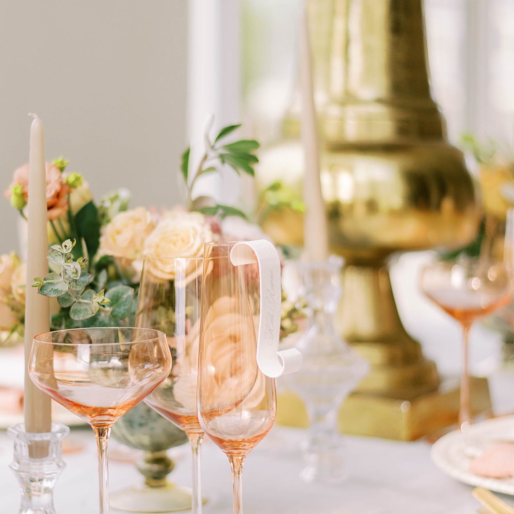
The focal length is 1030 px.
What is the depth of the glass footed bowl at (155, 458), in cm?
90.5
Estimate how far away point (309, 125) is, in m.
1.072
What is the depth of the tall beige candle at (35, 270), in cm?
75.7
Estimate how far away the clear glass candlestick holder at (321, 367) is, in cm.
102.7
